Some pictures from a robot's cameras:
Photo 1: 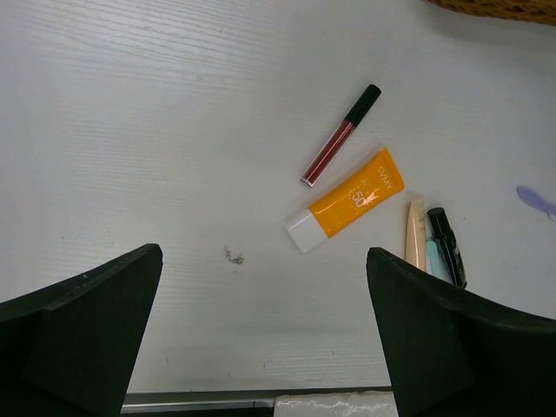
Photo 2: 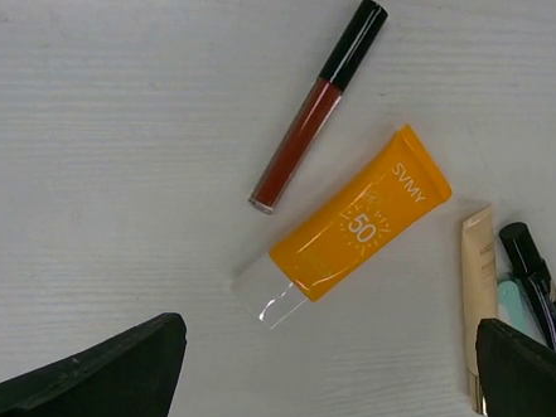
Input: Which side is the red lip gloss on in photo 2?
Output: right
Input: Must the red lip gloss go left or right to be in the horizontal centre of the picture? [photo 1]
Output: left
